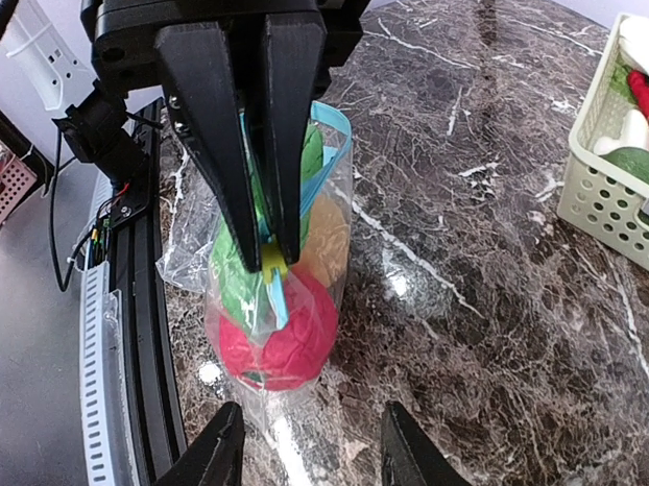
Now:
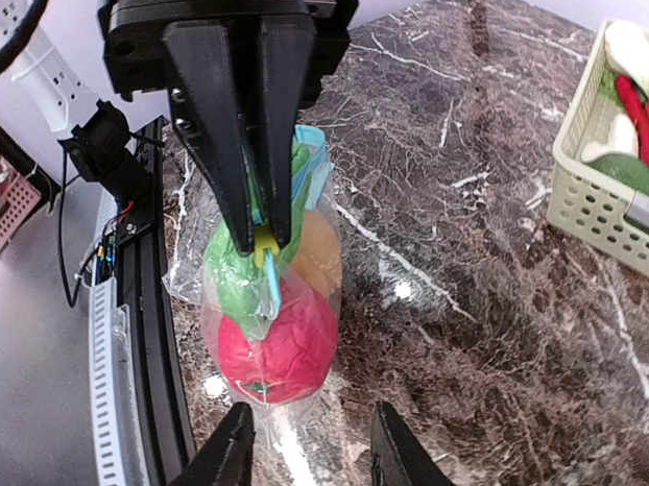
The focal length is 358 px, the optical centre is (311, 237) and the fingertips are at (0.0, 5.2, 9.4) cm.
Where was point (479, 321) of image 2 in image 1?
[486, 317]
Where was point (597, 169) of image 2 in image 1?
[612, 163]
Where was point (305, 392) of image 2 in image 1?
[301, 385]
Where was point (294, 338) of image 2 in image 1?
[294, 332]
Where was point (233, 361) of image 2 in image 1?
[232, 350]
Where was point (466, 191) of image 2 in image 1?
[475, 181]
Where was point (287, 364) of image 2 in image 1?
[286, 357]
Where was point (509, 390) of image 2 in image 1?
[515, 390]
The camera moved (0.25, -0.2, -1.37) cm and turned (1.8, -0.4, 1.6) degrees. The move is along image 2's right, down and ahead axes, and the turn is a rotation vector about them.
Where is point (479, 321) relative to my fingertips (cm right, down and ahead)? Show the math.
In image 1: (486, 317)
Lens distortion: noticeable, but triangulation still works here
Without the rotation = (486, 317) rotated by (-1.8, 0.4, -1.6) degrees = (493, 324)
Parallax in x = 493 - 479 = 14 px
Pixels from centre = 493 - 311 = 182 px
Depth = (focal length * move right - pixels from centre * move ahead) / parallax = (358 * 0.25 - 182 * (-1.37)) / 14 = (89.5 - (-249.34)) / 14 = 338.84 / 14 = 24.2 cm
Right of the camera ≈ 12.6 cm
Down from the camera ≈ 6.3 cm
Offset = (right, down, depth) - fingertips = (12.6, 6.3, 24.2) - (0.0, 5.2, 9.4) = (12.6, 1.1, 14.8) cm
Between the fingers? no
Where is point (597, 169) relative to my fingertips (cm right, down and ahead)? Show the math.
In image 1: (612, 163)
Lens distortion: too large to triangulate
Depth by eye ≈ 20.3 cm
Right of the camera ≈ 21.2 cm
Down from the camera ≈ -5.0 cm
Offset = (right, down, depth) - fingertips = (21.2, -5.0, 20.3) - (0.0, 5.2, 9.4) = (21.2, -10.2, 10.9) cm
Between the fingers? no
